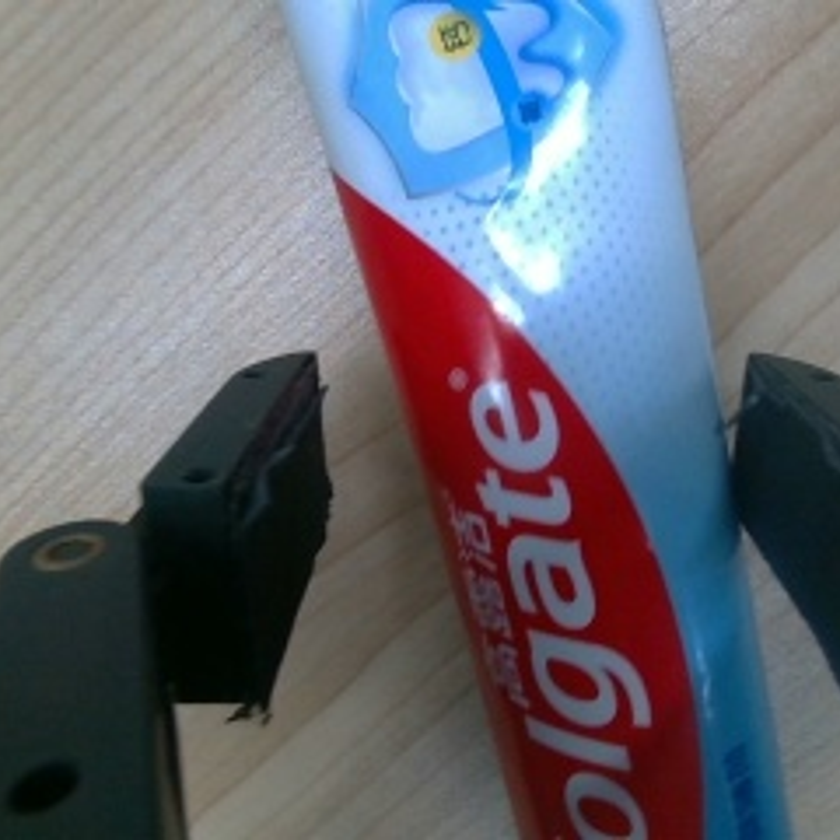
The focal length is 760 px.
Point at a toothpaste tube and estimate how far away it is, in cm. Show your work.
Position in the image: (495, 106)
Edge pixels: (413, 437), (714, 389)
Apparent span = √((714 - 413)² + (437 - 389)²) = 305 px
True span ≈ 3.4 cm
Distance from the camera = focal length · true span / apparent span = 760 · 3.4 / 305 = 8.5 cm
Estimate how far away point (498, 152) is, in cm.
8.1
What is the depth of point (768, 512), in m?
0.090
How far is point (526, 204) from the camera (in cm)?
8.3
